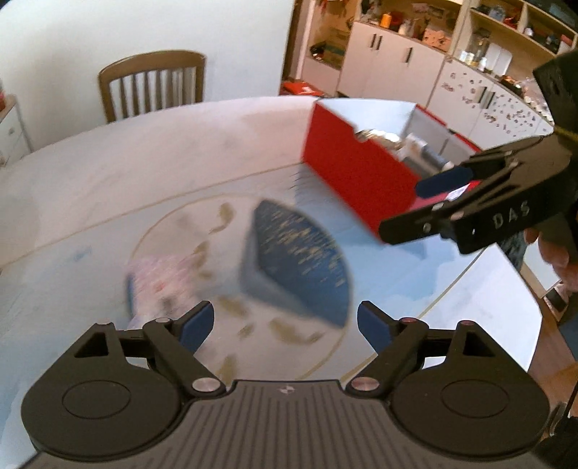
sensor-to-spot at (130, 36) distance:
27.4 in
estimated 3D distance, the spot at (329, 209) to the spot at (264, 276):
5.5 in
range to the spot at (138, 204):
12.6 in
